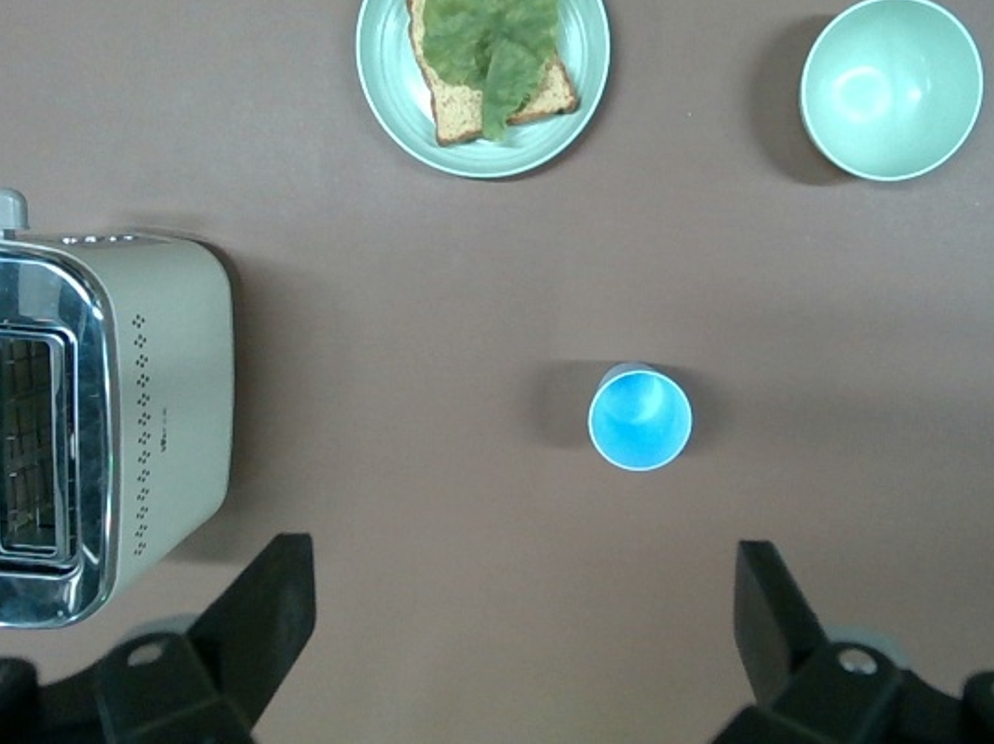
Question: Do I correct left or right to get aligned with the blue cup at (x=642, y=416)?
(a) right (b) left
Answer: (a)

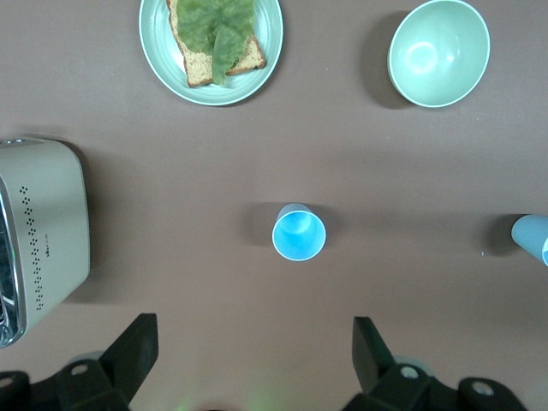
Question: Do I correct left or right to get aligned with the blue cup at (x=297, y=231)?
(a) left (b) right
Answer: (b)

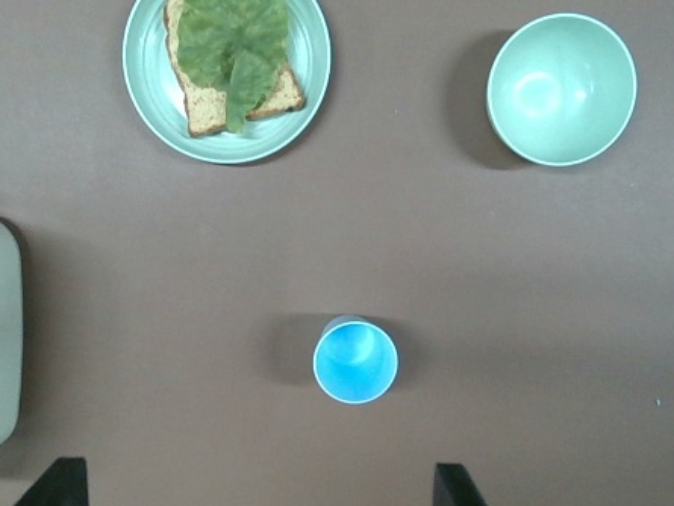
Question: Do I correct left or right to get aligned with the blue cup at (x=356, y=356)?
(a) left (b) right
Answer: (b)

